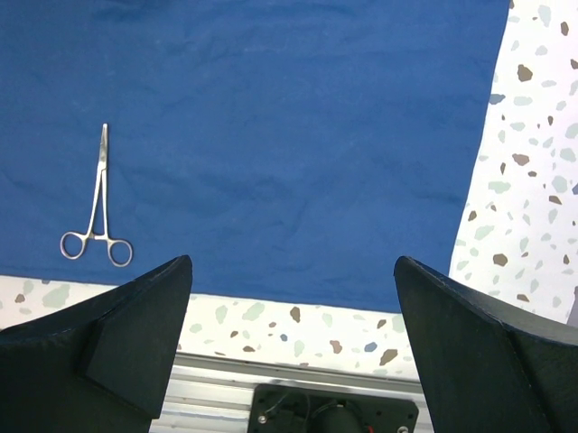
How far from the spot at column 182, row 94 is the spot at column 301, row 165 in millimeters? 133 millimeters
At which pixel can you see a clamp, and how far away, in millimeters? column 102, row 162, 343 millimeters
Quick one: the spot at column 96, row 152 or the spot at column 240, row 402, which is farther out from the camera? the spot at column 240, row 402
